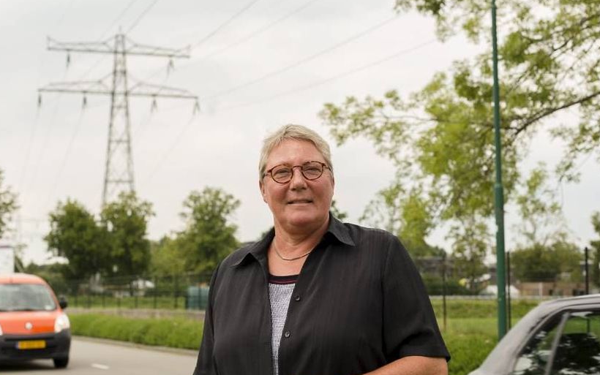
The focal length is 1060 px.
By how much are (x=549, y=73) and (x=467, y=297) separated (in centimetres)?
750

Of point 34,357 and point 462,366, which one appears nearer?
point 462,366

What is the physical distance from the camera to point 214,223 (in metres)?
56.4

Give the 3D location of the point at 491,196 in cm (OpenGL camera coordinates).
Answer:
(384, -18, -2130)

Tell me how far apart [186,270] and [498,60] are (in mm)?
40597

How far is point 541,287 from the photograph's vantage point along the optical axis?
22.0 metres

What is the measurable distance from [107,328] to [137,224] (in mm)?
32271

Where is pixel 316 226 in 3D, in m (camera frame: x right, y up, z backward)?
(0.05, -0.12, -3.24)

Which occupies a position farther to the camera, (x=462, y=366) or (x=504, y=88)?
(x=504, y=88)

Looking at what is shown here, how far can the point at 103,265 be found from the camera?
65.3 meters

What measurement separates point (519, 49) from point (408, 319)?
15774mm

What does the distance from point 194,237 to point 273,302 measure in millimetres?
53387

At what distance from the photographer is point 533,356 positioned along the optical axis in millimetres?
5072

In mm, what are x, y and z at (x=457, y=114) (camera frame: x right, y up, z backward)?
(3138, 1456, -21100)

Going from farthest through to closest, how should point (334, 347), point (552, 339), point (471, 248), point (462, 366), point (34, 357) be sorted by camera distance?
point (471, 248) → point (34, 357) → point (462, 366) → point (552, 339) → point (334, 347)

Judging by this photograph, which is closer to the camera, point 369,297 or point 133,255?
point 369,297

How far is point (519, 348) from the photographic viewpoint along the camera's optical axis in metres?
5.18

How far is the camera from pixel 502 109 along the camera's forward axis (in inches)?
813

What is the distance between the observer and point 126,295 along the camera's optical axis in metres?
43.6

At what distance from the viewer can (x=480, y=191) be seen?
69.7ft

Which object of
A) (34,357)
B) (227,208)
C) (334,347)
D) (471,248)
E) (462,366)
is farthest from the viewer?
(227,208)

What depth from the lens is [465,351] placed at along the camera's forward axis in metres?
15.6

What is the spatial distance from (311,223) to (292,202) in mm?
93
